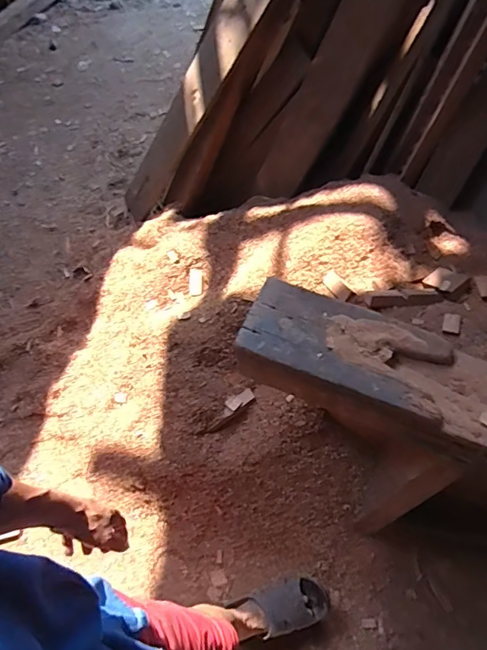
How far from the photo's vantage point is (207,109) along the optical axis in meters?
1.574

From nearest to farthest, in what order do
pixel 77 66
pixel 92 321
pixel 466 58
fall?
pixel 466 58, pixel 92 321, pixel 77 66

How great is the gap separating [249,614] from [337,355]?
698 mm

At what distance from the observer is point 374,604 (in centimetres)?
122.2

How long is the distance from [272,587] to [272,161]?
50.93 inches

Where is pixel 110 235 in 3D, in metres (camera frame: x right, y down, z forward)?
(-0.508, -0.342, 1.812)

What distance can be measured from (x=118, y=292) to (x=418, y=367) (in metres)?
1.005

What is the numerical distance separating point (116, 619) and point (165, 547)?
30.06 inches

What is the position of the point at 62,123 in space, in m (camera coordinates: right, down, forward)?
(-0.806, -0.900, 2.123)

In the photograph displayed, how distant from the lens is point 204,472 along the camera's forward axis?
125.2 cm

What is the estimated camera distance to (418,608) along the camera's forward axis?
1.231 metres

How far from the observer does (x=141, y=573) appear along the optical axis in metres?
1.258

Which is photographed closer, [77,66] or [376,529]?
[376,529]

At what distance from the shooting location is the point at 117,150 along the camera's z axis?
2044 millimetres

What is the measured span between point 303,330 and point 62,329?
3.244 ft

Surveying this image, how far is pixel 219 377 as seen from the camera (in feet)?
4.355

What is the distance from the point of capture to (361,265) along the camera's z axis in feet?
4.159

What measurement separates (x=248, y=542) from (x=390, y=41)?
139.1cm

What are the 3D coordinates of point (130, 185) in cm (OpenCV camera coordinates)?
(-44.9, -55.3, 188.8)

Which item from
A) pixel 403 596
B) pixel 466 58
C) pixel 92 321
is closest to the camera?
pixel 466 58

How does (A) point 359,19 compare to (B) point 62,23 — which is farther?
(B) point 62,23

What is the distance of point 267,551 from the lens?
1.258 m

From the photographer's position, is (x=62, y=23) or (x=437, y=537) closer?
(x=437, y=537)
